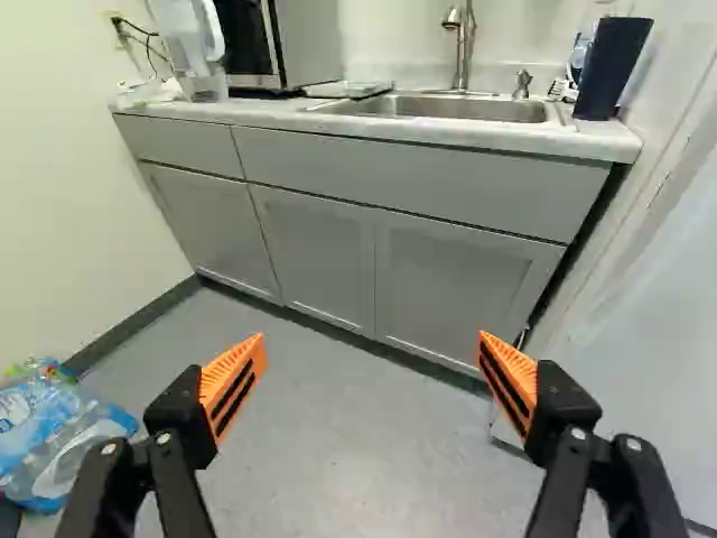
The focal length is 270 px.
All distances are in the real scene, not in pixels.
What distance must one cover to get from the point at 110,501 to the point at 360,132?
0.65m

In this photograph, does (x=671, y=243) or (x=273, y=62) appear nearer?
(x=671, y=243)

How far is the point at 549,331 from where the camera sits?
0.56 metres

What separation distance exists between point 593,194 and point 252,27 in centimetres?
94.1

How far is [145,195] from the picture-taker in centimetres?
105.2

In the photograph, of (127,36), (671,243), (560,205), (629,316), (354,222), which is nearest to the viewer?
(671,243)

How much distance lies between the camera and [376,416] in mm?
852

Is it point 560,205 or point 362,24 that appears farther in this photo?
point 362,24

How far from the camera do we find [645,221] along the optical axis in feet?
1.16

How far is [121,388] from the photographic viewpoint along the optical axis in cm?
92.2

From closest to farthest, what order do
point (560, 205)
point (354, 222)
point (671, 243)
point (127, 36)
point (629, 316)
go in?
point (671, 243)
point (629, 316)
point (560, 205)
point (354, 222)
point (127, 36)

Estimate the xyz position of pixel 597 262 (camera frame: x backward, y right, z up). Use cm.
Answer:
(-45.6, 39.2, 3.3)

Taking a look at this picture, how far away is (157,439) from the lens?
0.328 feet

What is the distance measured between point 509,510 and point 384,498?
12.50 inches

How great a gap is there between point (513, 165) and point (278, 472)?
0.95 m

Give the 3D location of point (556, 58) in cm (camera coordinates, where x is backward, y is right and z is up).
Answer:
(-79.4, 56.9, 68.4)

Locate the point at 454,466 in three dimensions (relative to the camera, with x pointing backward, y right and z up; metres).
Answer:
(-0.742, 0.234, -0.518)

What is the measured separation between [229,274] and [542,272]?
1.18 metres

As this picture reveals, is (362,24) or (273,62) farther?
(362,24)

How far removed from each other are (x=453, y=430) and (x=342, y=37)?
4.630 ft

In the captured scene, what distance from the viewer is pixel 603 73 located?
1.584 feet

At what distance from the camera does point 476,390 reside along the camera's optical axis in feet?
3.01

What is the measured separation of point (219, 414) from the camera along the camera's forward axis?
12.6 centimetres
